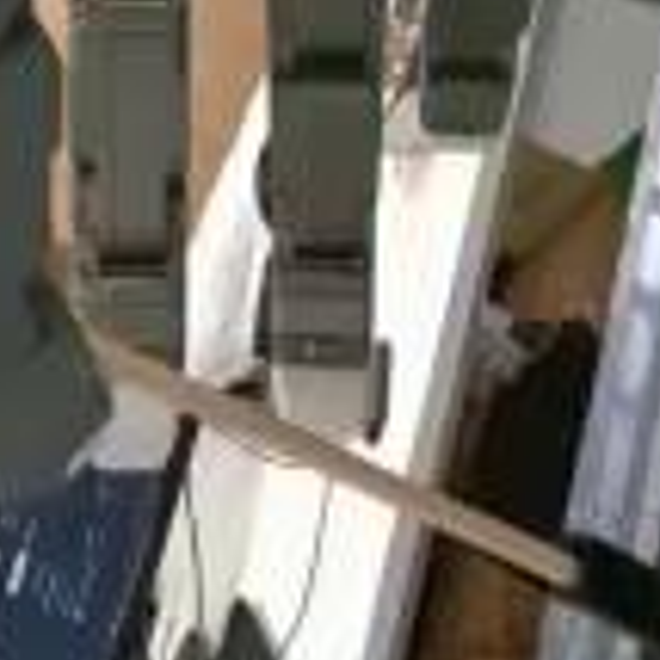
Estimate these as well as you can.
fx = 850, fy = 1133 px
Tell me if pixel 459,391 is nearer to the camera than 140 cm.
yes
Would pixel 194,484 be more than 54 cm from the camera in this shot?
yes
Range to pixel 194,490, in centimetres? Just the number.
106.5
distance from camera to pixel 243,21, in centimetres? Just the number.
265.3
